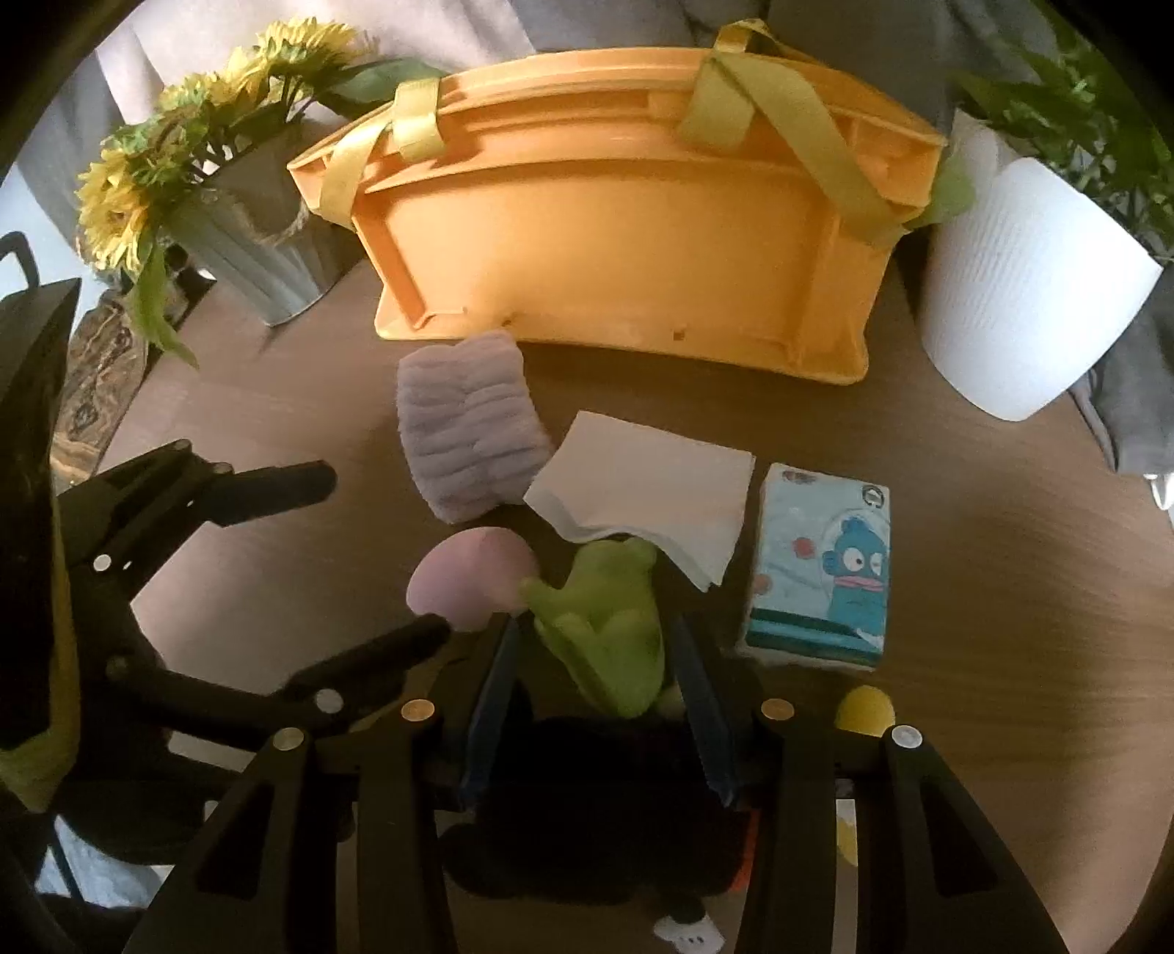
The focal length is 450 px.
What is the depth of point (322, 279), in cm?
30.7
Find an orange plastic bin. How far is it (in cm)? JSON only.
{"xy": [569, 216], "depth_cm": 16.6}
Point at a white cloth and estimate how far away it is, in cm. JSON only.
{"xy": [674, 492], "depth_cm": 18.2}
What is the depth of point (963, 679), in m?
0.134
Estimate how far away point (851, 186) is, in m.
0.102
